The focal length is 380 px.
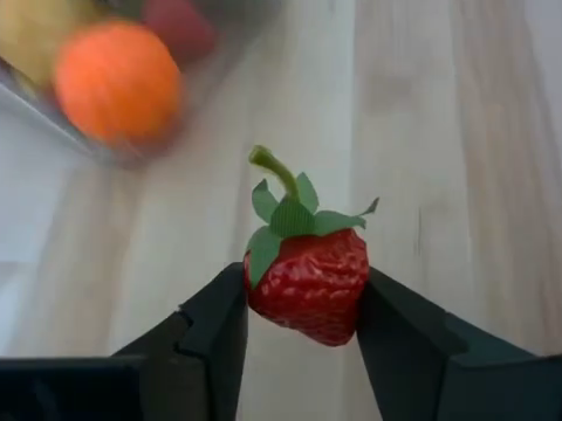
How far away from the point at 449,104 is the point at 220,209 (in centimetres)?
10.6

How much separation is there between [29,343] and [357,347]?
129mm

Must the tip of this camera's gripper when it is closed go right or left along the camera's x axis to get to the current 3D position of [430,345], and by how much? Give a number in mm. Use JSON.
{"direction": "right", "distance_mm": 20}

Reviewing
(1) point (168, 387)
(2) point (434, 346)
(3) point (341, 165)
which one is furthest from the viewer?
(3) point (341, 165)

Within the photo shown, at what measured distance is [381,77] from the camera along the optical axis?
6.84 inches

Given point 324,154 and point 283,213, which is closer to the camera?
point 283,213

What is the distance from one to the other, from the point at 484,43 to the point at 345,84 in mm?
64

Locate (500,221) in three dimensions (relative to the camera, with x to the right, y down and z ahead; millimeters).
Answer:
(80, 4, 141)

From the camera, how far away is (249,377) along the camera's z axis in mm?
132

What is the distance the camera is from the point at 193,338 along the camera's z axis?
0.206ft

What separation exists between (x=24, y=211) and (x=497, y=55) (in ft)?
0.745

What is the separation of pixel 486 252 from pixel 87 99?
0.161 meters

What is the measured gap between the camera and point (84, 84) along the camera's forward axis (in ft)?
0.474

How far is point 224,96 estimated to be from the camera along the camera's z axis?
0.598 ft

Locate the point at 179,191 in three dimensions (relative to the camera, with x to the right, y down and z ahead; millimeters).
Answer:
(-45, -9, 165)

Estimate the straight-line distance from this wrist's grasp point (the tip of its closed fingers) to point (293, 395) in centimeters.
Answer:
4.6

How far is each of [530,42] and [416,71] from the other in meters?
0.050

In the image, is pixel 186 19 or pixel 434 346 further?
pixel 186 19

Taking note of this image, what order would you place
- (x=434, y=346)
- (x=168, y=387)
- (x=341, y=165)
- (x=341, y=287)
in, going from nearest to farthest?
(x=168, y=387), (x=434, y=346), (x=341, y=287), (x=341, y=165)

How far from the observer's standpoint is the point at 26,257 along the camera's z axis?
6.42 inches

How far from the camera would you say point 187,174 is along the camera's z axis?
0.168 meters

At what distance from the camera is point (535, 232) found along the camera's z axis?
0.138 m

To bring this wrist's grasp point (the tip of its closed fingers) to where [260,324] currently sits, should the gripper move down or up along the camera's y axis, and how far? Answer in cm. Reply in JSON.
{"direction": "down", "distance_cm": 2.2}

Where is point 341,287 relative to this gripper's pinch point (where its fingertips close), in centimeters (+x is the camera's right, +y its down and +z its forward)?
(0.9, -0.2, -1.9)

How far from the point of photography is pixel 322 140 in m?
0.165

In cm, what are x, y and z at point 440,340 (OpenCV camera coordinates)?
(2.7, 2.2, 6.4)

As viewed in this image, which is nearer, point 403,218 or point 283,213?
point 283,213
